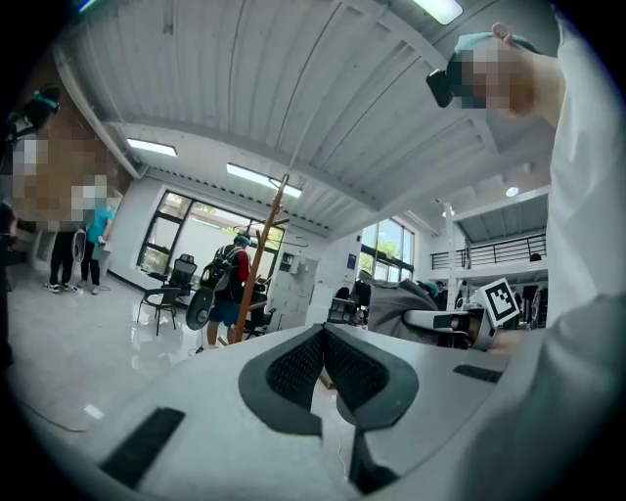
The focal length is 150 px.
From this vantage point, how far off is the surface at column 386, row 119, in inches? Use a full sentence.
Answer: From the viewpoint of this photo, the surface at column 386, row 119 is 45.8 in away.
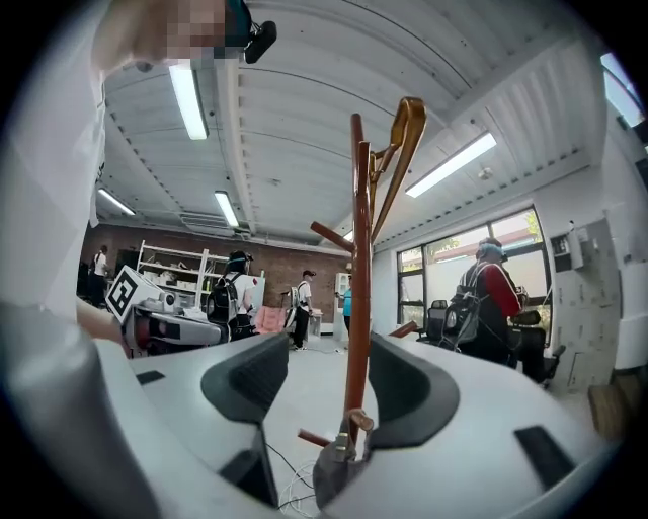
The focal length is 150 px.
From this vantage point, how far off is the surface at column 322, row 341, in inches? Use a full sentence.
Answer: From the viewpoint of this photo, the surface at column 322, row 341 is 146.7 in away.
